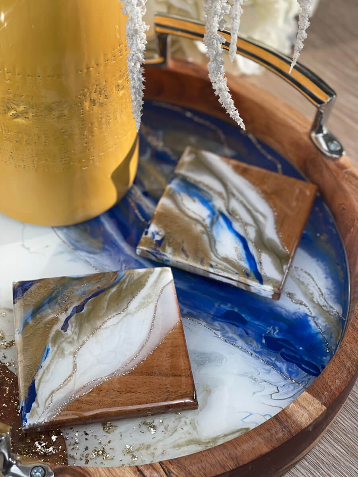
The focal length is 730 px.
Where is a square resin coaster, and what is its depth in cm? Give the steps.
Pixel: (100, 348)
Edges: (17, 355), (183, 340)
Size in pixels = sqrt((183 - 17)**2 + (355 - 340)**2) = 167 px
Actual size ~ 9.8 cm
Depth = focal length * actual size / size in pixels = 730 * 9.8 / 167 = 42.8 cm
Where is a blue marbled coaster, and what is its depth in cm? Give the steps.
Pixel: (229, 222)
Edges: (153, 214), (302, 229)
Size in pixels = sqrt((302 - 153)**2 + (229 - 214)**2) = 150 px
Actual size ~ 10.3 cm
Depth = focal length * actual size / size in pixels = 730 * 10.3 / 150 = 50.1 cm
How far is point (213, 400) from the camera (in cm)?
43.2
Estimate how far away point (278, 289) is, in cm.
47.1
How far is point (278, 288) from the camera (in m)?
0.471
